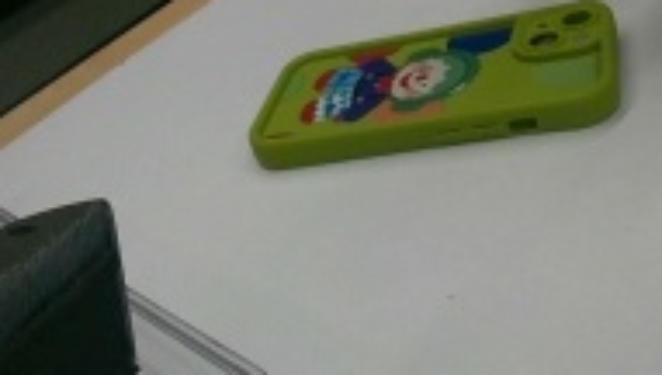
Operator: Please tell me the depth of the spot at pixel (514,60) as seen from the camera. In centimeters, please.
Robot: roughly 30.4 cm
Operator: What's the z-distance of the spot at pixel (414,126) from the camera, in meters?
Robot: roughly 0.292 m
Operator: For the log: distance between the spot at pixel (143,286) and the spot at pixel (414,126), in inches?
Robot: roughly 4.7 in
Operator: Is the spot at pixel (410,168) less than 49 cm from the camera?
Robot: yes
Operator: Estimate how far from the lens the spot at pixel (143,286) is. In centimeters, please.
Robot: roughly 28.8 cm
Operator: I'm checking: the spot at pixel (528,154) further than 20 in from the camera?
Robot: no
